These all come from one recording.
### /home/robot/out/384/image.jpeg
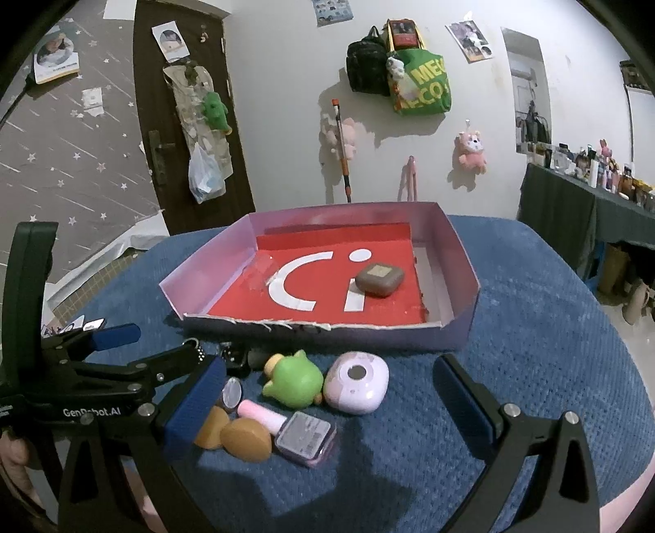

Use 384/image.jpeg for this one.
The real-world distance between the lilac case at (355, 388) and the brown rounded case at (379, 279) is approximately 13.8cm.
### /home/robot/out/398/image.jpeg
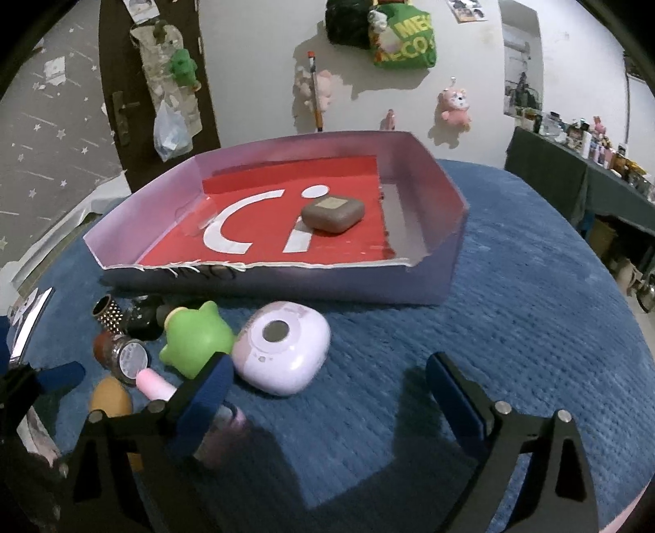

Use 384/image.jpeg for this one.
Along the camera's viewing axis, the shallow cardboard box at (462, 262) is 20.7cm out.
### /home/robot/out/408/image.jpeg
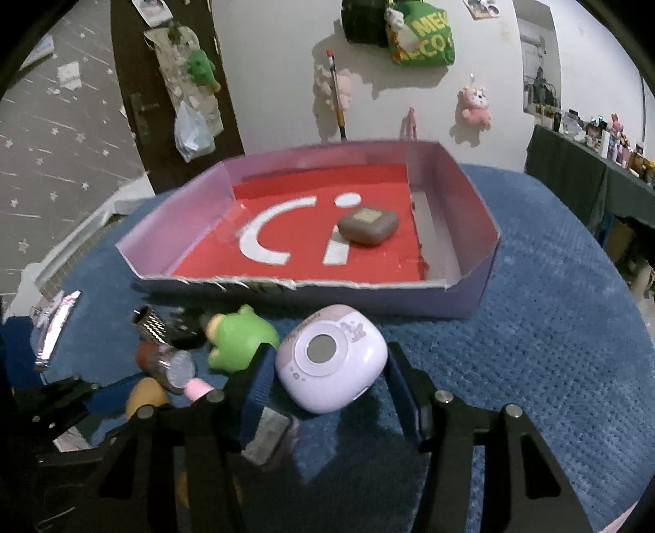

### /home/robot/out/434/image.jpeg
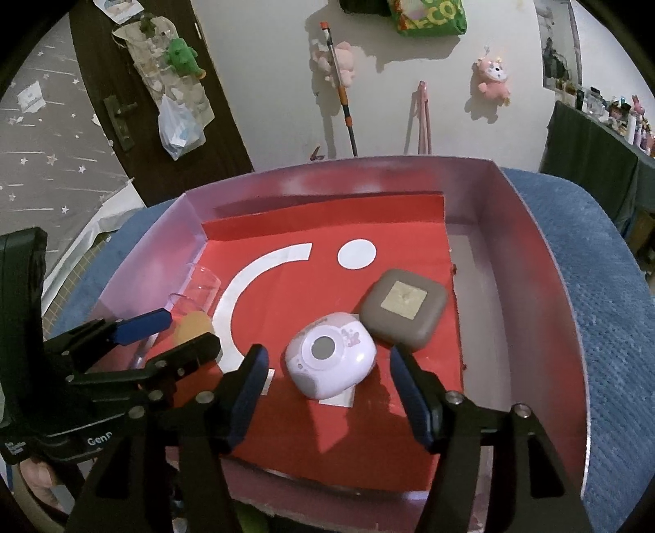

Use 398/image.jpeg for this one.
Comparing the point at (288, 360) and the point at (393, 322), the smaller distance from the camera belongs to the point at (288, 360).
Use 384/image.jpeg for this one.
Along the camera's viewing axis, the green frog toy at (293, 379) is 17.0cm out.
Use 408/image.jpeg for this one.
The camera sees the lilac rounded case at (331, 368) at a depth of 10.0cm.
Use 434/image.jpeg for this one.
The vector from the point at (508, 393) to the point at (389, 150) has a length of 136.2cm.
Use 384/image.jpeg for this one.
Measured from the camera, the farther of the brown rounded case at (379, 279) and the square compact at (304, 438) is the brown rounded case.
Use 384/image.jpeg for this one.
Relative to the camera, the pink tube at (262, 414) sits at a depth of 16.1cm.
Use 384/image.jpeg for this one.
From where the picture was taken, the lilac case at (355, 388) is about 16.4cm away.
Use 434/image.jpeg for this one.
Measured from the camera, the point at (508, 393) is 11.0cm away.
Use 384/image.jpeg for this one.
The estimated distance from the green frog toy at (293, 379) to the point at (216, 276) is 22.8cm.
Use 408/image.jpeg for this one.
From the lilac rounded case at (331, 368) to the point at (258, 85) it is 161.9cm.
